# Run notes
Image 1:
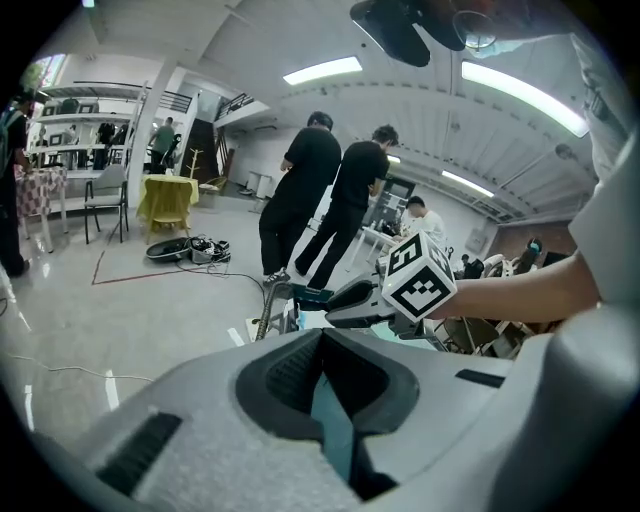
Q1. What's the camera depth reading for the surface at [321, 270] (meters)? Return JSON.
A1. {"value_m": 1.55}

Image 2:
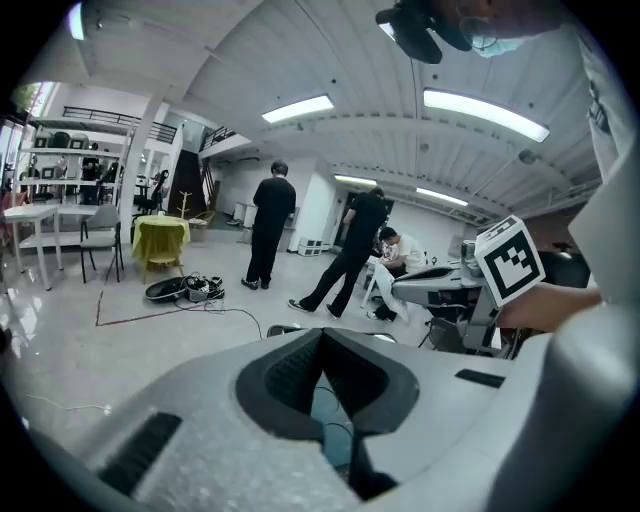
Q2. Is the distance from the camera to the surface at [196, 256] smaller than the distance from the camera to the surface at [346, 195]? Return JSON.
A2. {"value": true}

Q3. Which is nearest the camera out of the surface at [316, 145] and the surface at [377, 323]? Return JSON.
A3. {"value": "surface at [377, 323]"}

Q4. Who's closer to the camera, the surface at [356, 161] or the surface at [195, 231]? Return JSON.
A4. {"value": "surface at [195, 231]"}

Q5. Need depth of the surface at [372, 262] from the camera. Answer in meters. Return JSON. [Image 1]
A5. {"value_m": 3.45}

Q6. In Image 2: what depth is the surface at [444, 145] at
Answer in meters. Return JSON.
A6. {"value_m": 1.71}

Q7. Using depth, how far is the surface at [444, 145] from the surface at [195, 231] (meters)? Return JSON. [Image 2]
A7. {"value_m": 5.04}

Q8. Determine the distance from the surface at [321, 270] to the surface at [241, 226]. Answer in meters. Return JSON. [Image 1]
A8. {"value_m": 1.90}

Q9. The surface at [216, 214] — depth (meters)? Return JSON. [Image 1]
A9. {"value_m": 2.60}

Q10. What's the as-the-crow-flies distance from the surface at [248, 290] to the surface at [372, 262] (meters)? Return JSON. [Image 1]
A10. {"value_m": 2.88}

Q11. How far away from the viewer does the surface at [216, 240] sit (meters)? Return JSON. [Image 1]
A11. {"value_m": 1.78}

